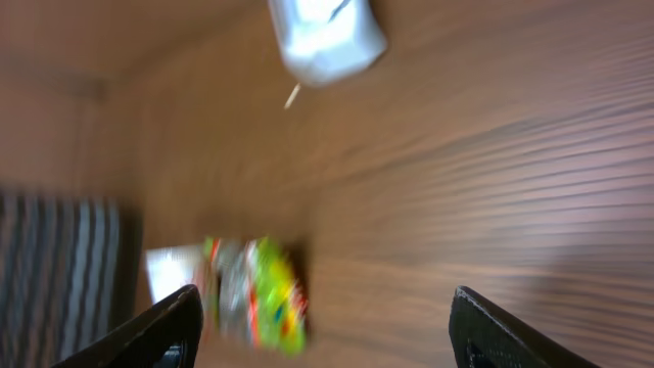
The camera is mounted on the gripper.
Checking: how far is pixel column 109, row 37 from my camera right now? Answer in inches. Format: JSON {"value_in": 24.7}
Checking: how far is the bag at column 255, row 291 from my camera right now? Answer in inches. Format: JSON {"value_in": 14.0}
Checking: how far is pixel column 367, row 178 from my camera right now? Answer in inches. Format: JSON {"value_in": 13.6}
